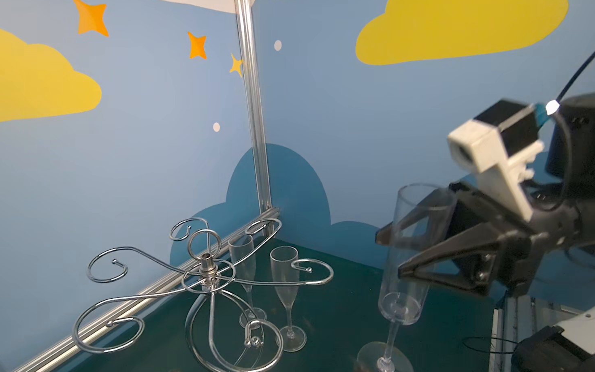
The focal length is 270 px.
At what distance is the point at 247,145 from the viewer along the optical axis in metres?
0.931

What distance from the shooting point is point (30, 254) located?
1.453 feet

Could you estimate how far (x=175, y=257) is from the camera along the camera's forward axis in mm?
720

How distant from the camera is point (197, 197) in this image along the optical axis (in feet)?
2.512

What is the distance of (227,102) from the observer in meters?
0.832

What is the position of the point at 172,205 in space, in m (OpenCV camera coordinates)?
(-0.339, 0.052, 0.698)

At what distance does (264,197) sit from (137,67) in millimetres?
554

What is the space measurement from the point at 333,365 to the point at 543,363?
0.311 meters

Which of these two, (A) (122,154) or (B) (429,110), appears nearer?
(A) (122,154)

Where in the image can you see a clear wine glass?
(401, 285)

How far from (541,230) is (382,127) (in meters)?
0.536

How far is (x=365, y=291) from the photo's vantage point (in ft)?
2.347

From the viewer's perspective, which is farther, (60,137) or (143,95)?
(143,95)

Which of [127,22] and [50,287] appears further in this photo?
[127,22]

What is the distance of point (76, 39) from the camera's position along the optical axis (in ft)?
1.629

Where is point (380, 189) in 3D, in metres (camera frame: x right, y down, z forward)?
(0.228, 0.017, 0.803)

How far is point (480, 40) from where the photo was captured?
2.043ft

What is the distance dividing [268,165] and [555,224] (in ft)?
2.642
